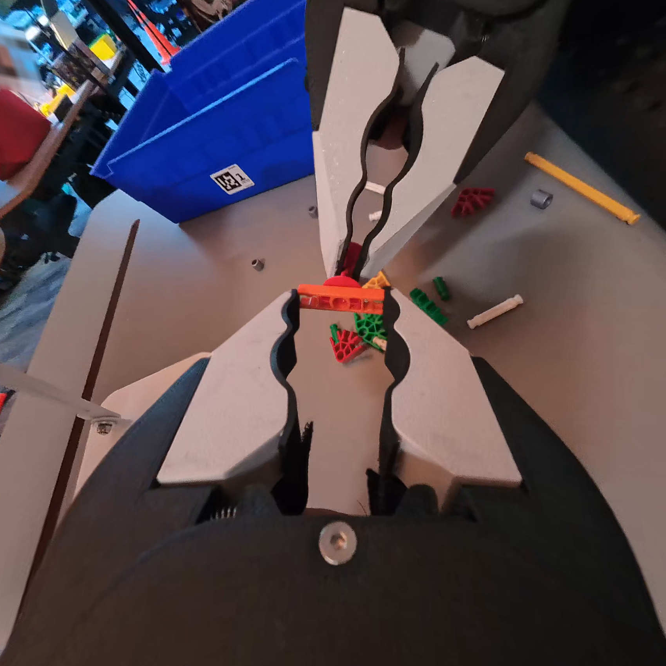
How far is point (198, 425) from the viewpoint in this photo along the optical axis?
2.92 inches

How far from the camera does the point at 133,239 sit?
0.486 m

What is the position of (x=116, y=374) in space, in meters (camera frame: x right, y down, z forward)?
(-0.236, 0.044, 0.353)

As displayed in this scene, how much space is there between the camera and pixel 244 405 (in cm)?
7.9

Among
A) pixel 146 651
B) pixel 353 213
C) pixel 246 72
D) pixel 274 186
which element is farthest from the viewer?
pixel 246 72

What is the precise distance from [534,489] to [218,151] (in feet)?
1.203

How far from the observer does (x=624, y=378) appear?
149 millimetres

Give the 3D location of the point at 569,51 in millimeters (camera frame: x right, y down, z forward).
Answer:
(177, -211, 224)

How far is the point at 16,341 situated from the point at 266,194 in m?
3.719

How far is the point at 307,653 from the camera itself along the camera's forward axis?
4.0 centimetres

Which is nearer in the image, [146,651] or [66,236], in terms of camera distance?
[146,651]

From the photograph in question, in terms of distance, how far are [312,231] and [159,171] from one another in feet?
0.632

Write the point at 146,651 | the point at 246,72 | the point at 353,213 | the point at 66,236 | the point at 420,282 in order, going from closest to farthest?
the point at 146,651 < the point at 420,282 < the point at 353,213 < the point at 246,72 < the point at 66,236

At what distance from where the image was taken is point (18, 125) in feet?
6.056

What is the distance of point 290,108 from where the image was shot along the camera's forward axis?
26.7cm

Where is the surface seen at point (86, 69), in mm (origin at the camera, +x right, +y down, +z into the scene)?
(-1717, -1851, 2194)

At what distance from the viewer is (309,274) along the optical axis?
0.915 ft

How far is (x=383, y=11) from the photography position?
11.2 centimetres

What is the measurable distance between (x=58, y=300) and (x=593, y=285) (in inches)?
27.00

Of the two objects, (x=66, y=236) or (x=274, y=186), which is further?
(x=66, y=236)

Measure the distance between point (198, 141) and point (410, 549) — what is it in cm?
36.7

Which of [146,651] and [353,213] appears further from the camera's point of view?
[353,213]

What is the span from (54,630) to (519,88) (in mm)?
184
